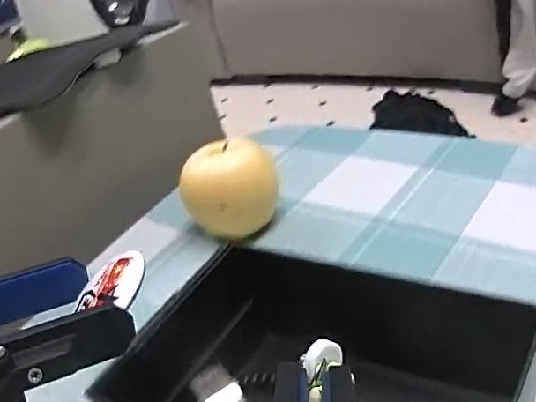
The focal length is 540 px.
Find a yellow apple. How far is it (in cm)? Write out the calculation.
Pixel: (227, 179)
Endpoints: (183, 201), (277, 178)
Size in pixels = sqrt((277 - 183)^2 + (201 - 178)^2) = 97 px
True size: about 7.4 cm
Distance = focal length * true size / size in pixels = 540 * 7.4 / 97 = 41.2 cm
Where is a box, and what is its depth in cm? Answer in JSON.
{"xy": [419, 346], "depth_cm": 26.7}
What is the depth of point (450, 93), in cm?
138.6
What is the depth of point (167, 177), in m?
0.559
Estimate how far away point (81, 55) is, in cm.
47.7
